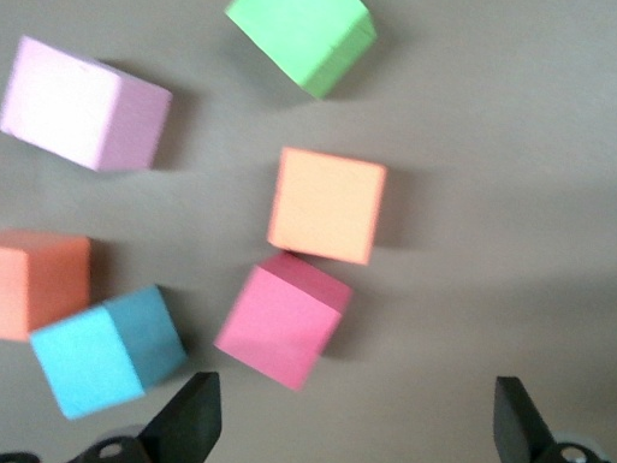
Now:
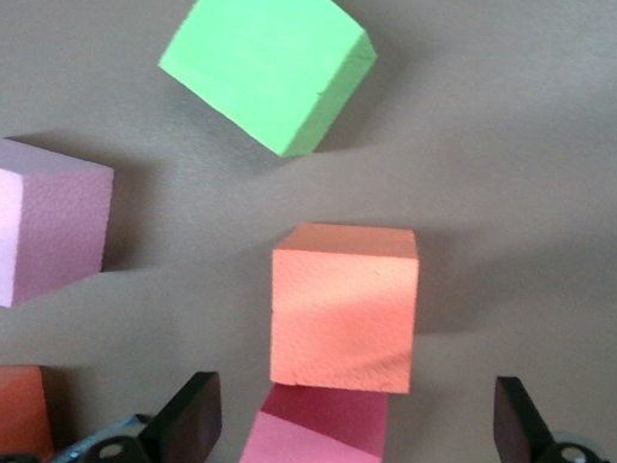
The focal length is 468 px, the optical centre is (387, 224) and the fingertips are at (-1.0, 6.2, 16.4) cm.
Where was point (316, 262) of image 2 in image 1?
[314, 161]
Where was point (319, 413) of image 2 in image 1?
[300, 275]
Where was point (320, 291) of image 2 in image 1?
[313, 182]
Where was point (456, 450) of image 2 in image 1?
[398, 343]
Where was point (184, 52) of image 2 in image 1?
[244, 5]
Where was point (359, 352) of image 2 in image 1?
[333, 228]
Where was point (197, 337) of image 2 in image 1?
[214, 228]
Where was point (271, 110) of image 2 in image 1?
[297, 53]
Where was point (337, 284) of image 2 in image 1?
[325, 178]
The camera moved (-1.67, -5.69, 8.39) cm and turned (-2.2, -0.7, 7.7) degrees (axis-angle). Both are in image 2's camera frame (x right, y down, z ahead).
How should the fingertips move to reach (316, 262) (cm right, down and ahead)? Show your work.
Match in image 1: (314, 161)
Lens distortion: small
Without the rotation = (314, 161) rotated by (2.2, 0.7, -7.7) degrees = (310, 153)
Parallax in y = 153 − 262 = -109 px
Pixels from centre = 153 − 224 = -71 px
Depth = (focal length × move down − pixels from centre × move ahead) / parallax = (468 × (-5.69) − (-71) × 8.39) / (-109) = (-2662.92 − (-595.69)) / (-109) = -2067.23 / (-109) = 19.0 cm
Right of the camera = (x − centre x) × depth / focal length = (316 − 387) × 19.0 / 468 = -2.9 cm
Down from the camera = (y − centre y) × depth / focal length = (262 − 224) × 19.0 / 468 = 1.5 cm
From the fingertips = (right, down, depth) − fingertips = (-2.9, 1.5, 19.0) − (-1.0, 6.2, 16.4) = (-1.9, -4.7, 2.6) cm
Is that point where the fingertips would close? no
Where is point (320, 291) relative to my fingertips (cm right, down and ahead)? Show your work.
Match in image 1: (313, 182)
Lens distortion: small
Without the rotation = (313, 182) rotated by (2.2, 0.7, -7.7) degrees = (312, 174)
Parallax in y = 174 − 291 = -117 px
Pixels from centre = 174 − 224 = -50 px
Depth = (focal length × move down − pixels from centre × move ahead) / parallax = (468 × (-5.69) − (-50) × 8.39) / (-117) = (-2662.92 − (-419.5)) / (-117) = -2243.42 / (-117) = 19.2 cm
Right of the camera = (x − centre x) × depth / focal length = (320 − 387) × 19.2 / 468 = -2.7 cm
Down from the camera = (y − centre y) × depth / focal length = (291 − 224) × 19.2 / 468 = 2.7 cm
From the fingertips = (right, down, depth) − fingertips = (-2.7, 2.7, 19.2) − (-1.0, 6.2, 16.4) = (-1.7, -3.5, 2.8) cm
Is that point where the fingertips would close? no
